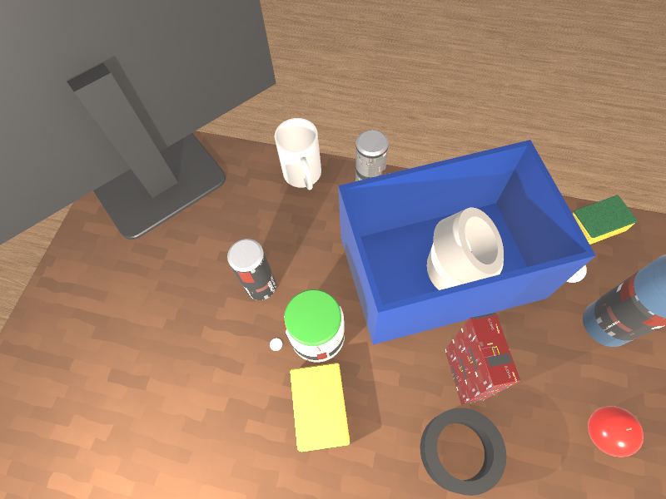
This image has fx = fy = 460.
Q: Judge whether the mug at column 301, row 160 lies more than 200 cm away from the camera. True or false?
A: false
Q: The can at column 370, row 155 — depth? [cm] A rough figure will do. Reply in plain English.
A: Roughly 74 cm from the viewpoint.
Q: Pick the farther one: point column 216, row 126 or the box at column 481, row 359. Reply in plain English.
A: Farther: point column 216, row 126
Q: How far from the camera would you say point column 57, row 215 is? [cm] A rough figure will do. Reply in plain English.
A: Roughly 191 cm from the viewpoint.
